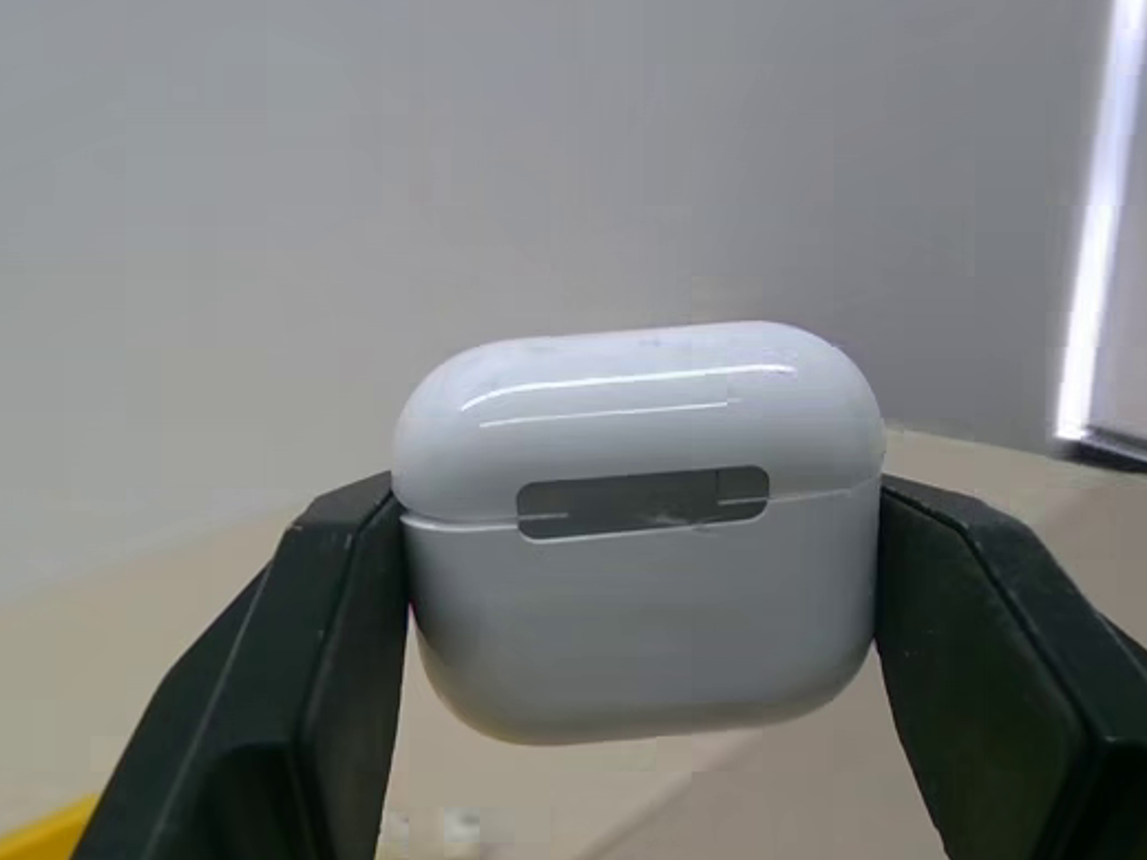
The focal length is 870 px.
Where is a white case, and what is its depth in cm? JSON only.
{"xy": [642, 525], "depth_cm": 8.4}
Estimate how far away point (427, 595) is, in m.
0.09
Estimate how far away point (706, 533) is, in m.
0.08
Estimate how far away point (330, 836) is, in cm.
6.4
